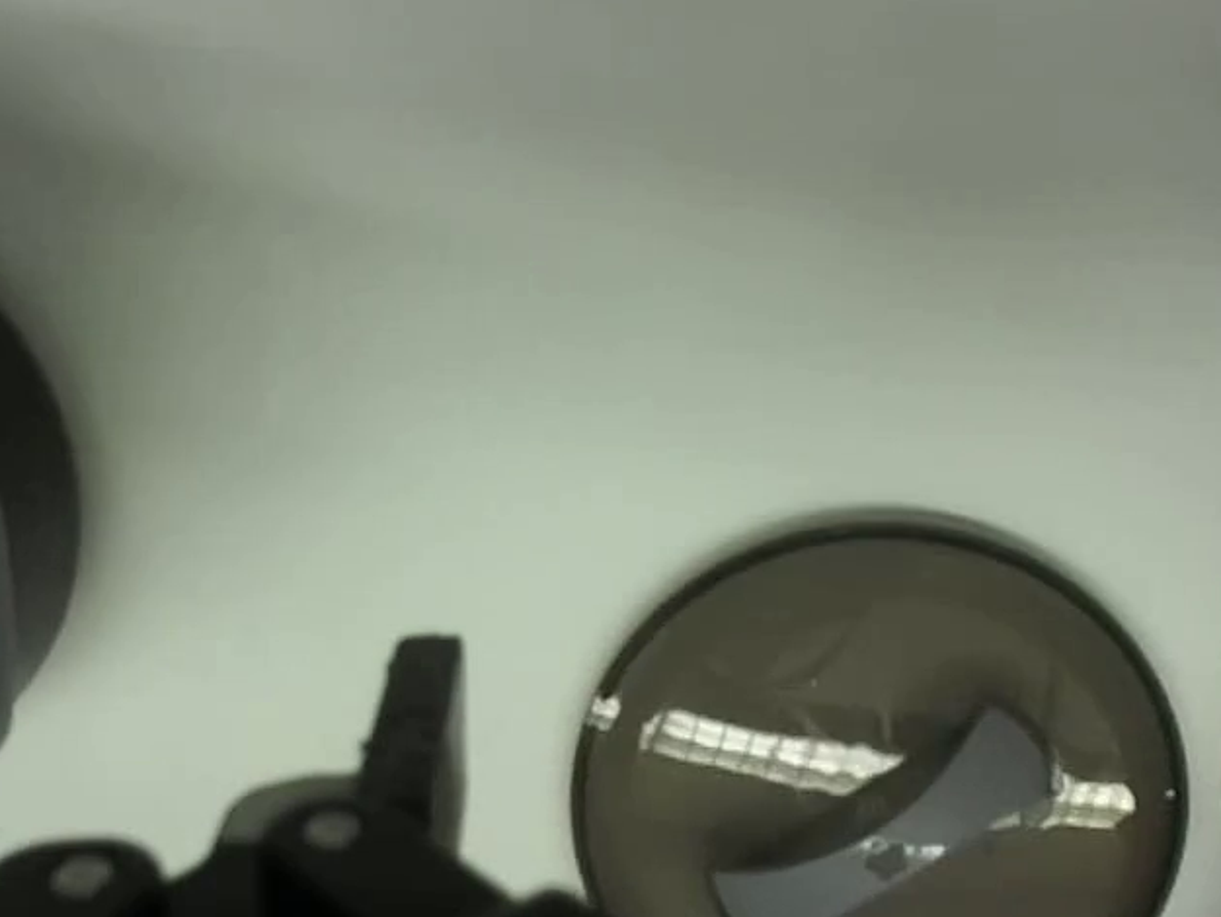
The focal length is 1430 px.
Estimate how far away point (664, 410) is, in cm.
25.7
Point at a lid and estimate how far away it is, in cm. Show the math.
Location: (884, 765)
Edge pixels: (578, 779), (1178, 756)
Size in the image = sqrt((1178 - 578)**2 + (779 - 756)**2) = 600 px
Actual size ~ 11.0 cm
Depth = focal length * actual size / size in the image = 1430 * 11.0 / 600 = 26.2 cm
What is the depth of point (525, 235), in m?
0.251
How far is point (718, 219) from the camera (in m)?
0.248
